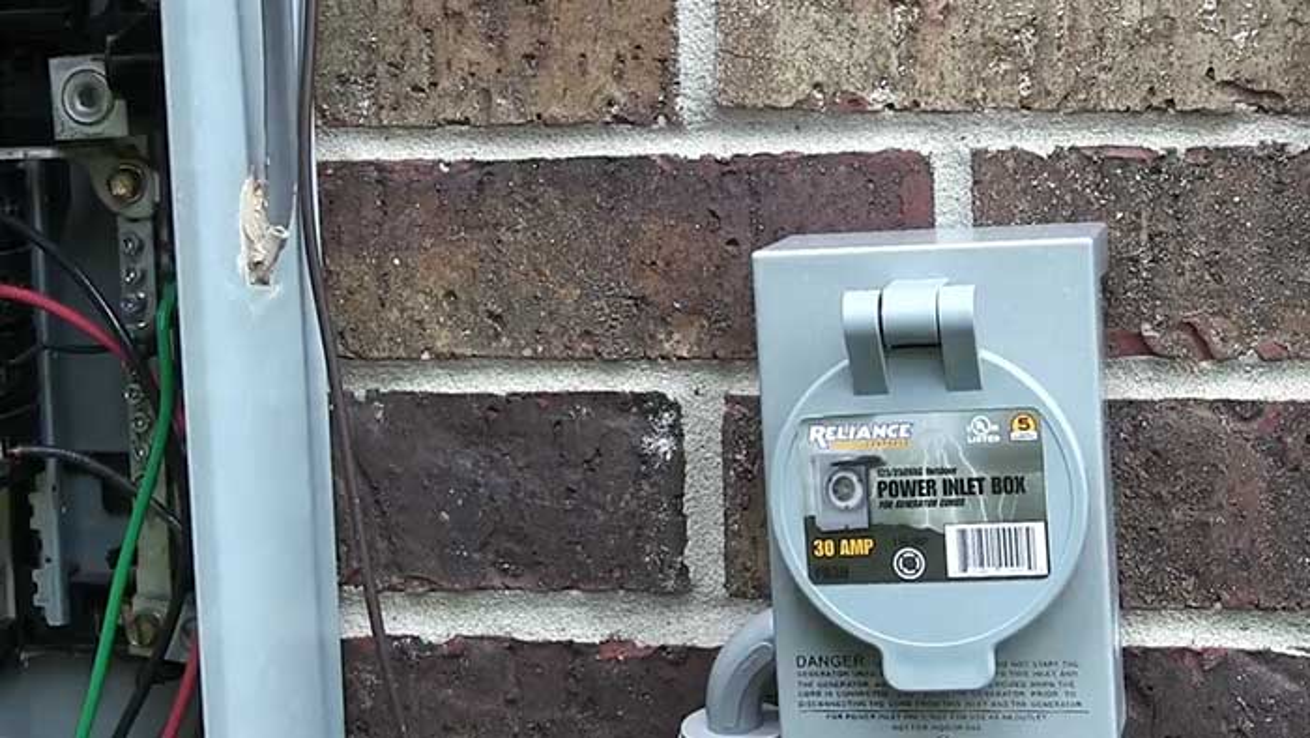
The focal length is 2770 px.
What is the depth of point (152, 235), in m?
0.94
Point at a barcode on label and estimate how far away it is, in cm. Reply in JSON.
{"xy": [996, 549], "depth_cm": 78.0}
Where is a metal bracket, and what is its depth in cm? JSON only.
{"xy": [912, 330], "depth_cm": 78.0}
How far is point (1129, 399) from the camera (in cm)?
86.4
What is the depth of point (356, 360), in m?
0.91
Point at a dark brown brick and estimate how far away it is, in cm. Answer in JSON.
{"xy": [582, 248], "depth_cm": 89.2}
